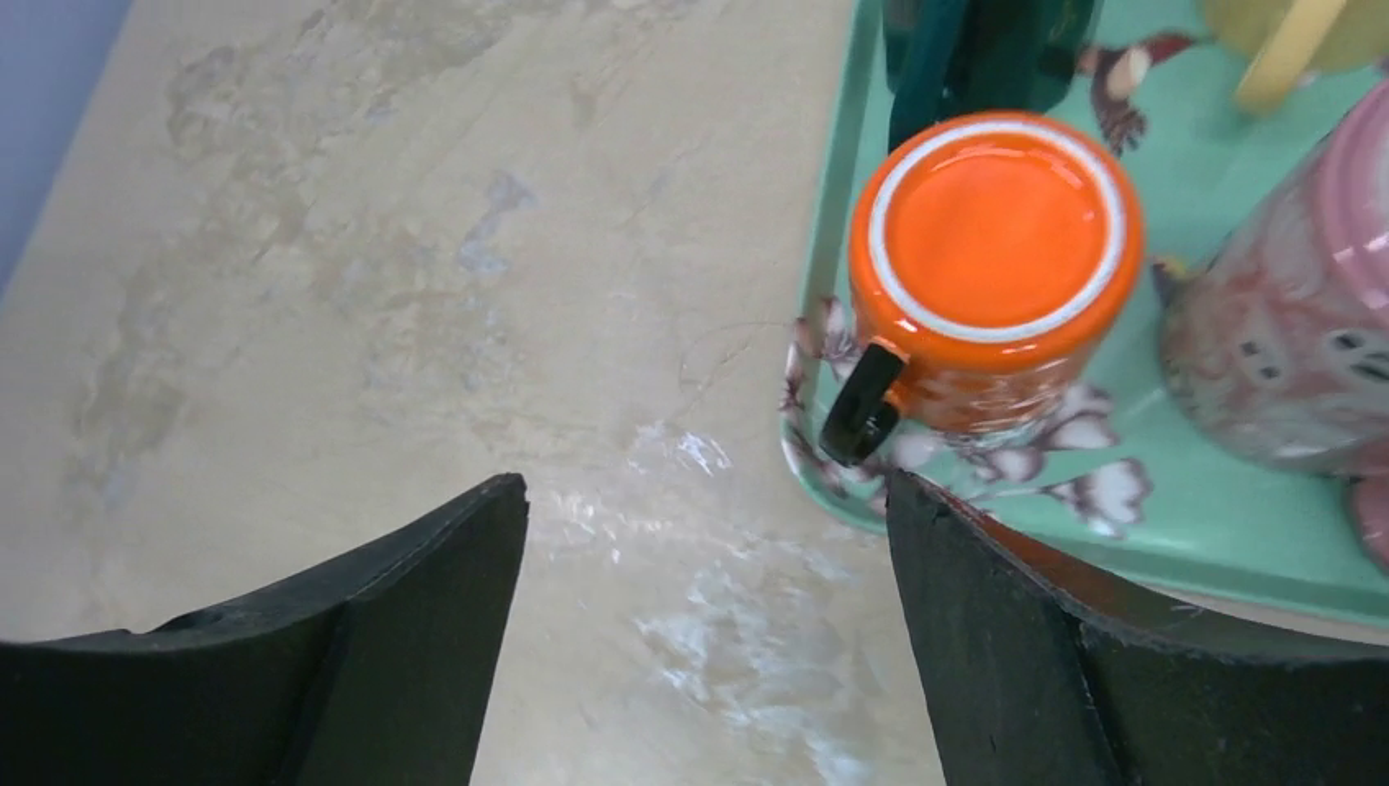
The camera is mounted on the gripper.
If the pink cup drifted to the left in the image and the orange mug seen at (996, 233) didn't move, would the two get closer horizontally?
Yes
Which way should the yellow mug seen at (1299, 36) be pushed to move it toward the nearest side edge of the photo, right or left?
Right
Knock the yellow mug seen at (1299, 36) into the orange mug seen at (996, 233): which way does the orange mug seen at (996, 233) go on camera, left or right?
Left
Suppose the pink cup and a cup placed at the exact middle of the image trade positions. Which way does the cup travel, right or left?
Right
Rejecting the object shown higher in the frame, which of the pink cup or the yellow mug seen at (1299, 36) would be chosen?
The pink cup
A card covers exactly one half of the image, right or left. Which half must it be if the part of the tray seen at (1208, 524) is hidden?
Right
